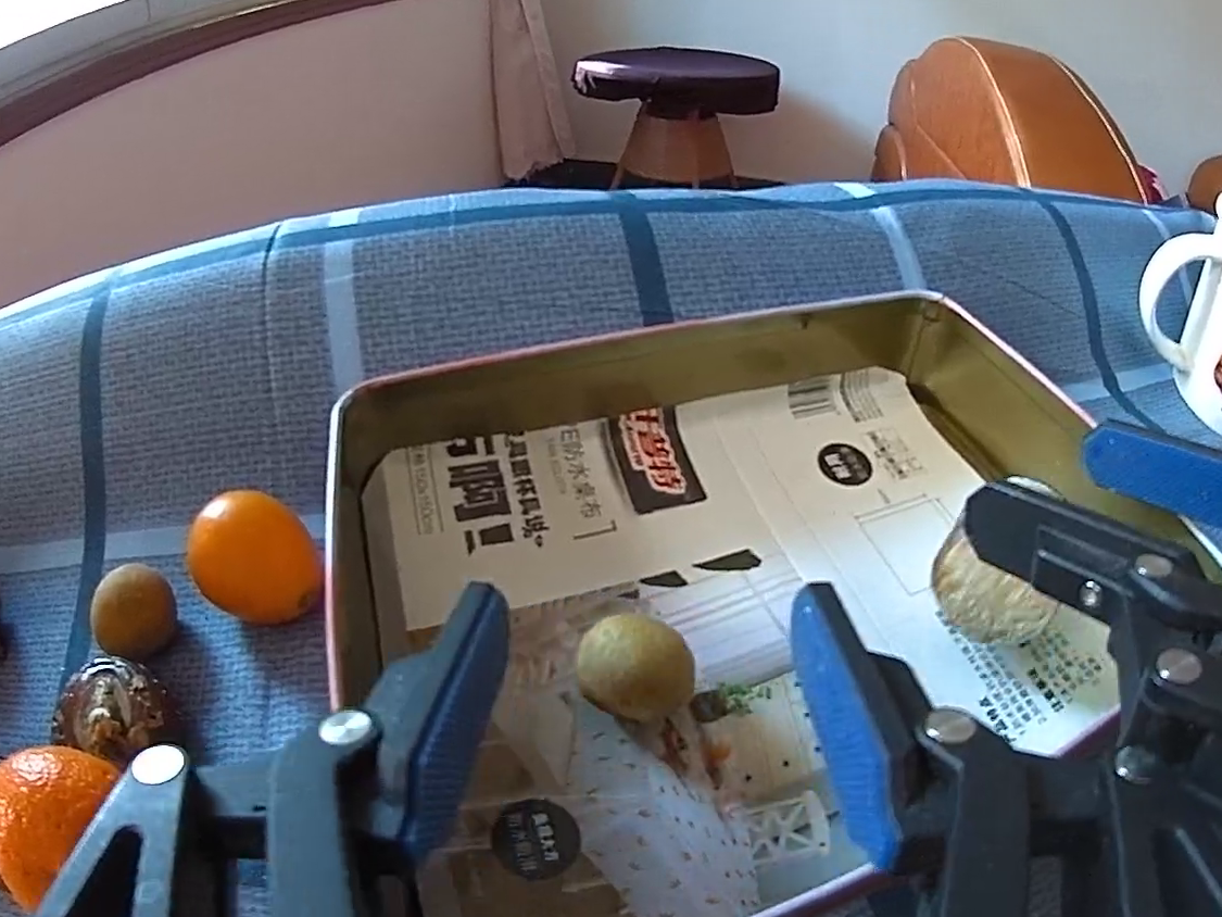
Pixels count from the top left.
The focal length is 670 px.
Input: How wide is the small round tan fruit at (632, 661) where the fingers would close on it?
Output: 2.7 cm
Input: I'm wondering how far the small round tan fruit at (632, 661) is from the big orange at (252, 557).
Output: 10.1 cm
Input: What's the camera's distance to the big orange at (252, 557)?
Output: 14.9 cm
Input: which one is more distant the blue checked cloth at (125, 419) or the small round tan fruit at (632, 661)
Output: the blue checked cloth
